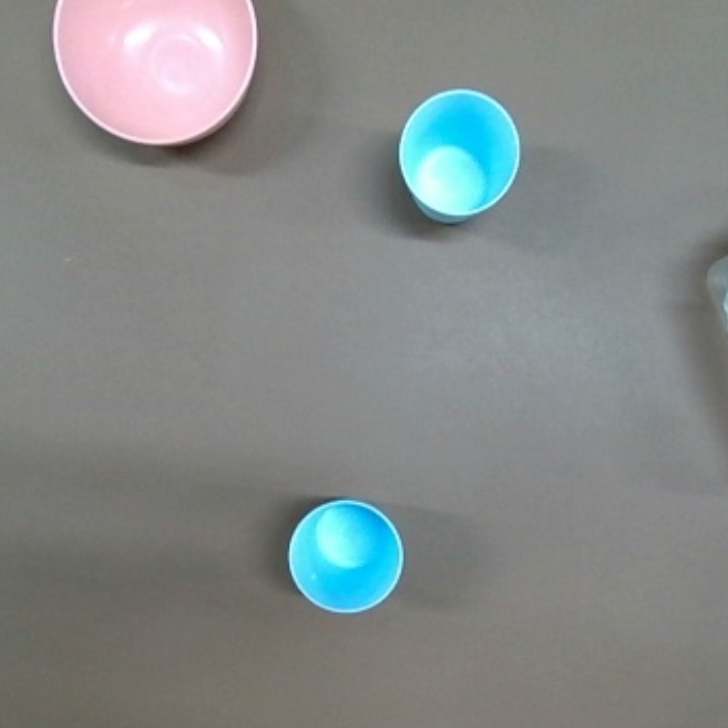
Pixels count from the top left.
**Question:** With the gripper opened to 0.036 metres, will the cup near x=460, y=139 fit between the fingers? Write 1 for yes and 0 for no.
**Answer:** 0

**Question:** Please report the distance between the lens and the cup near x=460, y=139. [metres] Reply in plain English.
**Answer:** The cup near x=460, y=139 lies at roughly 0.569 metres from the camera.

